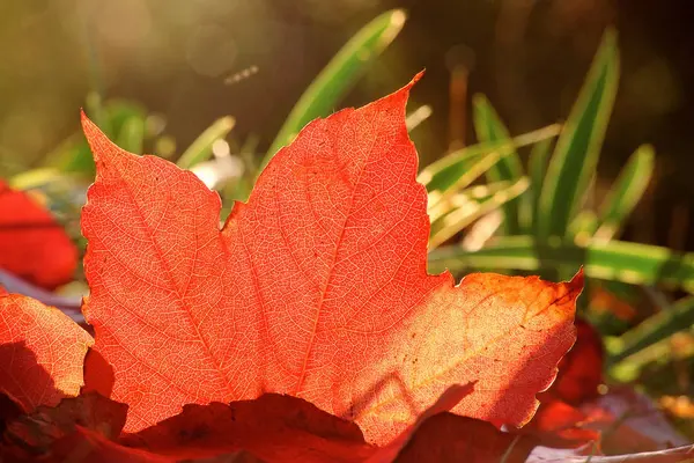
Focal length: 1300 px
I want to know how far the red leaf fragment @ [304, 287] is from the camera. 0.226 m.
